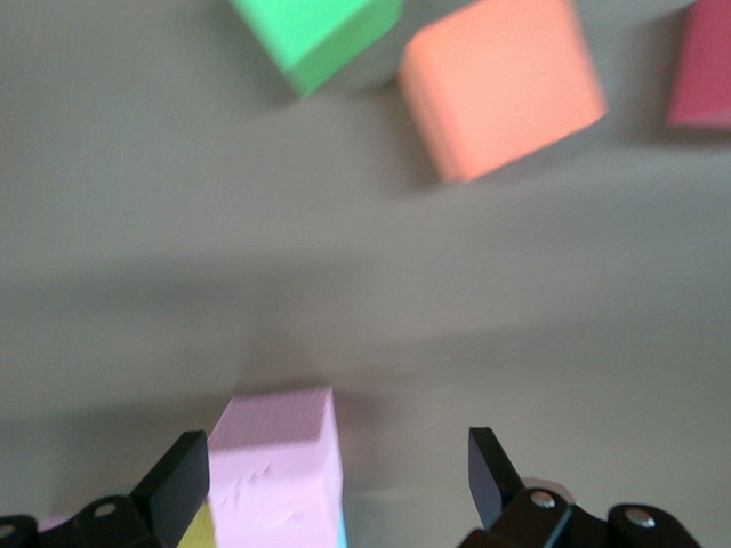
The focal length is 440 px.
Going left to right through the image, is the green cube at (311, 39) the first of the orange block at (498, 80) and the green cube at (311, 39) you would count?
Yes

After trading the spots of the pink block at (701, 99) and the green cube at (311, 39), which way would the green cube at (311, 39) have moved in the picture, left or right?
Right

If the pink block at (701, 99) were pushed directly away from the centre of the photo, which way would it move in the image, right or left?
Right

